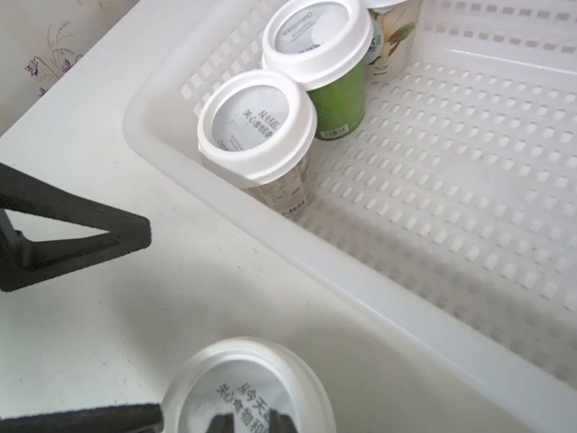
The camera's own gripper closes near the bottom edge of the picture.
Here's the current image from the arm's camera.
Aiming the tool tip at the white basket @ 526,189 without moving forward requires 17 cm right and 2 cm up.
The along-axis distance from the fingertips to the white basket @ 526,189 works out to 14 cm.
